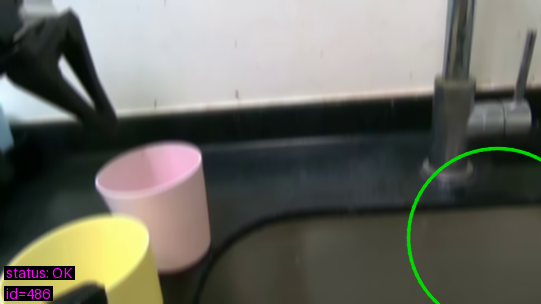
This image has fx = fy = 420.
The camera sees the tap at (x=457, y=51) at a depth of 0.354 metres.
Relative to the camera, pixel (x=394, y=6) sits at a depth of 0.438 metres.
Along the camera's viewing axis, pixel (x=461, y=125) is 0.373 metres out.
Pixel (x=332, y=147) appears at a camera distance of 0.481 metres.
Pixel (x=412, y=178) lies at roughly 0.407 metres from the camera.
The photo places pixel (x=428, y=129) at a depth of 0.477 metres.
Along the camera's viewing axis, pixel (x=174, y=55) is 0.485 metres out.
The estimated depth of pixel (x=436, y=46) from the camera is 0.450 metres.
